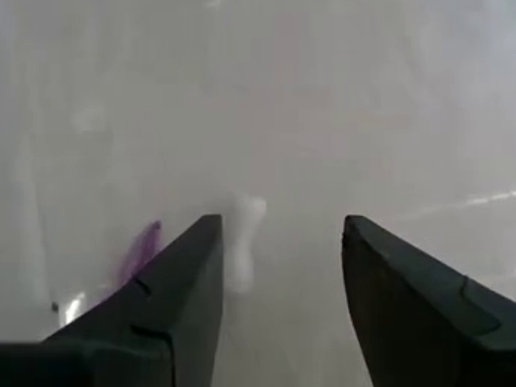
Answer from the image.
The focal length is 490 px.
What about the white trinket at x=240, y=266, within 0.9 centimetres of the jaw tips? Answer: Nope.
